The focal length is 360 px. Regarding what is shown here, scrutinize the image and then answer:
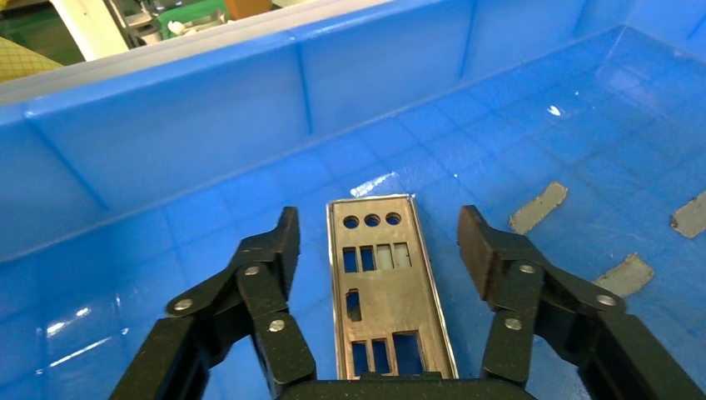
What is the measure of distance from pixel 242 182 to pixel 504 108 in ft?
0.64

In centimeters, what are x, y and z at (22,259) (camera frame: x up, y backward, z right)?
(-3.0, -19.9, -18.3)

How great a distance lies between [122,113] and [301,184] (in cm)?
10.1

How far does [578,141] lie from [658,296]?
113 millimetres

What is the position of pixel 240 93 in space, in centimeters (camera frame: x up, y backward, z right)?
(6.1, -20.0, -6.3)

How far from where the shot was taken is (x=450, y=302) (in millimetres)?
178

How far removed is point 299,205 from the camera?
0.22 metres

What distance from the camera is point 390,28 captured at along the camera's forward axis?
220mm

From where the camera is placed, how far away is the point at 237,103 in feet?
0.67

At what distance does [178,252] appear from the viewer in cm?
20.0

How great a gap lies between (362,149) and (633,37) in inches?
11.46

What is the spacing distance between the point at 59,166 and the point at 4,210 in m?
0.04

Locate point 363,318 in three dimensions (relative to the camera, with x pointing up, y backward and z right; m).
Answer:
(-0.054, -0.170, 0.004)

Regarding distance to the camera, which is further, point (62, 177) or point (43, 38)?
point (43, 38)

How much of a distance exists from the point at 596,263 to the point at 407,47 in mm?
169

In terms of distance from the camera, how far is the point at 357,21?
0.21 metres

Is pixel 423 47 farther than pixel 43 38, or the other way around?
pixel 43 38

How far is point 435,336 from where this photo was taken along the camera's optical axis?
165 mm

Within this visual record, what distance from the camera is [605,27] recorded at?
335 mm

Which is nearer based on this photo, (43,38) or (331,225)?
(331,225)

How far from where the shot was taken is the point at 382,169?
23.5cm

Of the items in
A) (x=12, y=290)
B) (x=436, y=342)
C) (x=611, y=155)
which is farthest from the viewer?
(x=611, y=155)

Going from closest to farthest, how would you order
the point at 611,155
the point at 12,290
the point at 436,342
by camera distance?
the point at 436,342, the point at 12,290, the point at 611,155
